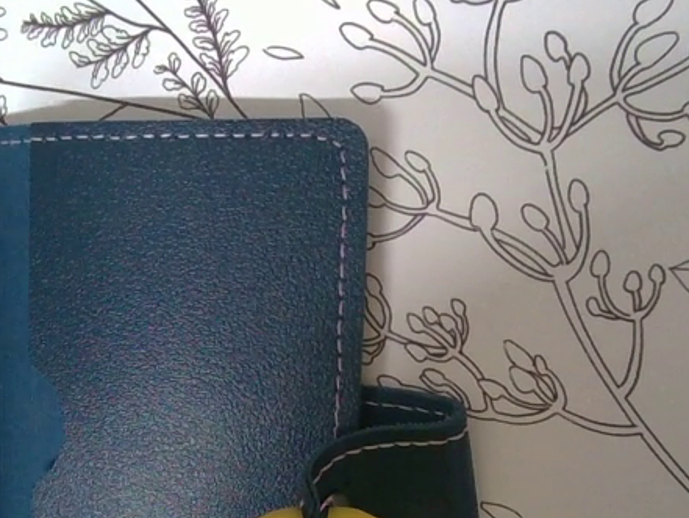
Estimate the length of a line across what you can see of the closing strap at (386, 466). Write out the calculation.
Actual size ≈ 2.6 cm
Endpoints: (308, 466), (472, 466)
Apparent size = 472 - 308 = 164 px
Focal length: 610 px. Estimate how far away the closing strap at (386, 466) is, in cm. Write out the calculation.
Distance from the camera = focal length * actual size / apparent size = 610 * 2.6 / 164 = 9.7 cm
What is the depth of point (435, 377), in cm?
9.8
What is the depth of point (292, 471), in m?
0.101
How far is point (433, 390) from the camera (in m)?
0.099
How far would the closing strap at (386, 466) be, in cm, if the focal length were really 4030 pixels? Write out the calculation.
Distance from the camera = focal length * actual size / apparent size = 4030 * 2.6 / 164 = 63.9 cm
